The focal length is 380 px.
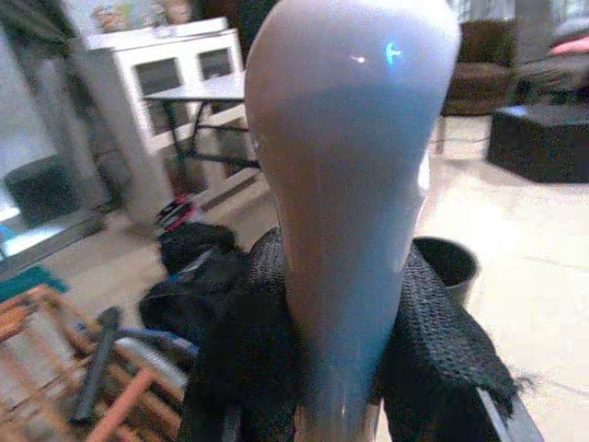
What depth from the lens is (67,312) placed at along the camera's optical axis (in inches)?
27.96

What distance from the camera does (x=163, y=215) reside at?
1161 millimetres

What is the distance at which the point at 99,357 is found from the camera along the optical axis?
0.542 meters

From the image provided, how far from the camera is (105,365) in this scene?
21.21 inches

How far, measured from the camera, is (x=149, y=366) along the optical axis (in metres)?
0.536

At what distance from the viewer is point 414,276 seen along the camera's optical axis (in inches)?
2.72

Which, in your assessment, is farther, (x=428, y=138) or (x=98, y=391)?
(x=98, y=391)

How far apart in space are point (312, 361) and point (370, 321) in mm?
13

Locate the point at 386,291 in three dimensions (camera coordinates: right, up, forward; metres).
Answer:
(0.013, -0.011, 0.057)

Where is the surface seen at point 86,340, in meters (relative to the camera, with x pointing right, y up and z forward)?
(-0.362, -0.203, 0.641)

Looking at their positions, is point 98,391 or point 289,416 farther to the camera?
point 98,391

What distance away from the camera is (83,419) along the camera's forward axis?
463 millimetres

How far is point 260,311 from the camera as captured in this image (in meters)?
0.060

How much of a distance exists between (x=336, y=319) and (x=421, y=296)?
0.058 feet

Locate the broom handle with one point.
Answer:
(345, 183)

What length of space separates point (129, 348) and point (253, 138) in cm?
61.0

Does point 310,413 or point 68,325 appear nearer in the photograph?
point 310,413
